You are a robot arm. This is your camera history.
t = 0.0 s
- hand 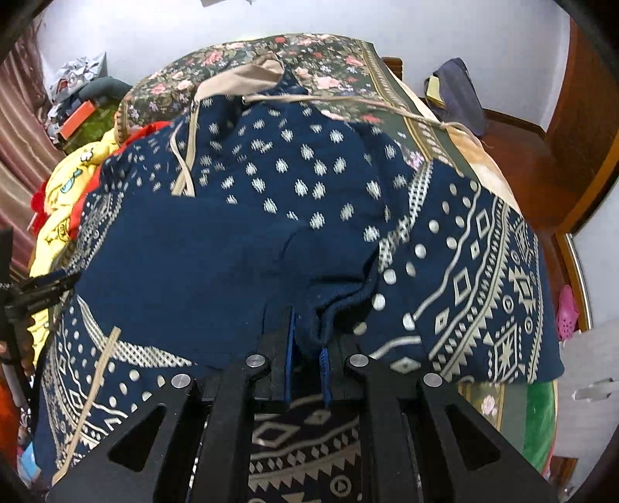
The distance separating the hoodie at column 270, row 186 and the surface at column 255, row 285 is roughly 81 mm.
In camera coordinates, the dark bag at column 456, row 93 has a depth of 826 mm.
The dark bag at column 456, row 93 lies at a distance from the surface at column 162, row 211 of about 1381 mm.
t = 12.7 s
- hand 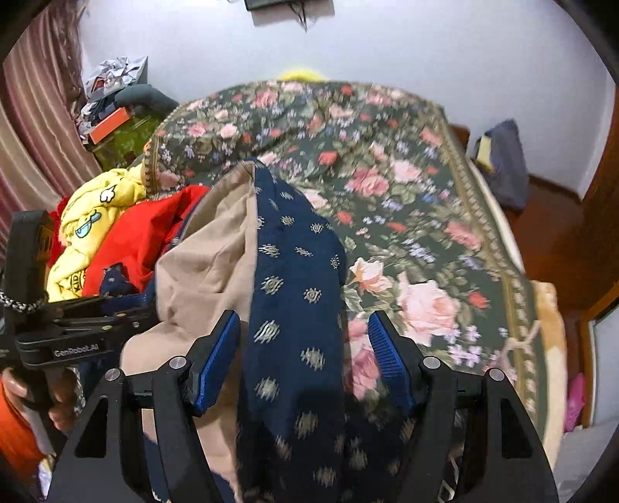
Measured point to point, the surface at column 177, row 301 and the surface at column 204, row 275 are 28 mm apart.
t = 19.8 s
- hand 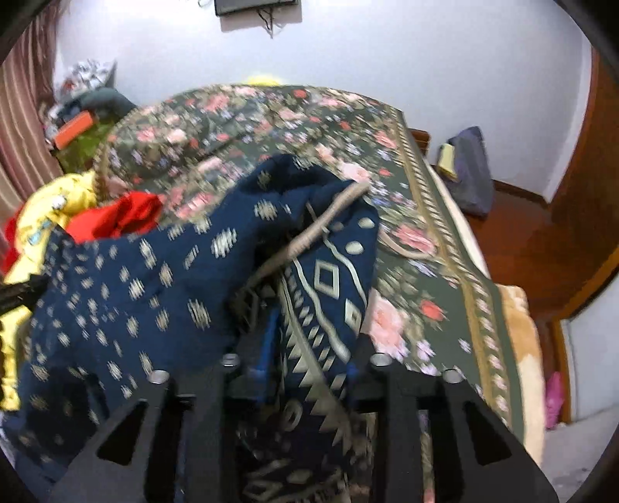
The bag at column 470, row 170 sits 930 mm from the camera.
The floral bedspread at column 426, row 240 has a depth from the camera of 243 mm.
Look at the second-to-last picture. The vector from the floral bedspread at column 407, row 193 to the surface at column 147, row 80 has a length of 1794 mm.
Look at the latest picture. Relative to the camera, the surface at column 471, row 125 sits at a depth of 940 mm.
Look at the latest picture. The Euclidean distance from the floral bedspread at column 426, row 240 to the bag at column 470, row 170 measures 1071 mm.
